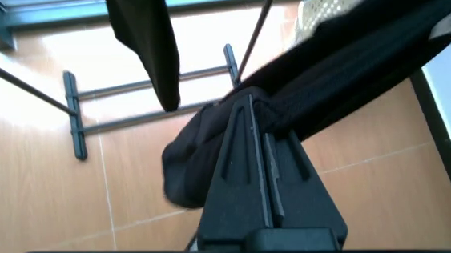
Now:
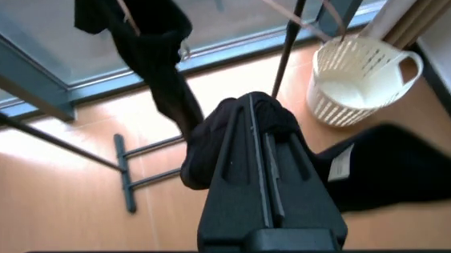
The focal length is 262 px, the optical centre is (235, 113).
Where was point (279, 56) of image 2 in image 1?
[258, 9]
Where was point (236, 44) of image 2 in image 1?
out of view
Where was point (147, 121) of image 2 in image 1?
[106, 60]
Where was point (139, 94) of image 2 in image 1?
[97, 29]
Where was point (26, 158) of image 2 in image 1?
out of view
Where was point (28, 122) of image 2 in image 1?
out of view
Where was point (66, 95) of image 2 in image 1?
[1, 18]
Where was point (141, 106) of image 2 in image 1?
[98, 43]
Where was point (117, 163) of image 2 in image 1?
[66, 104]
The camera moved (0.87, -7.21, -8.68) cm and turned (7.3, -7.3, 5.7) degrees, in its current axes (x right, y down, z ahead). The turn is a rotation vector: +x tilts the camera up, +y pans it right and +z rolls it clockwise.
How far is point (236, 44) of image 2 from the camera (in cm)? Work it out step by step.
In image 1: out of view, so can't triangulate
Depth ~ 153.7 cm
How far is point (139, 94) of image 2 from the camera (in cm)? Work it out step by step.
In image 1: (97, 29)
Lens distortion: small
Without the rotation = (97, 29) rotated by (-7.3, 7.3, -5.7) degrees = (135, 79)
Disparity in y = 79 - 94 = -15 px
Pixels from centre = 79 - 113 = -34 px
Depth = (focal length * move down - pixels from centre * move ahead) / disparity = (262 * (-7.21) - (-34) * (-8.68)) / (-15) = (-1889.02 - 295.12) / (-15) = -2184.14 / (-15) = 145.6 cm
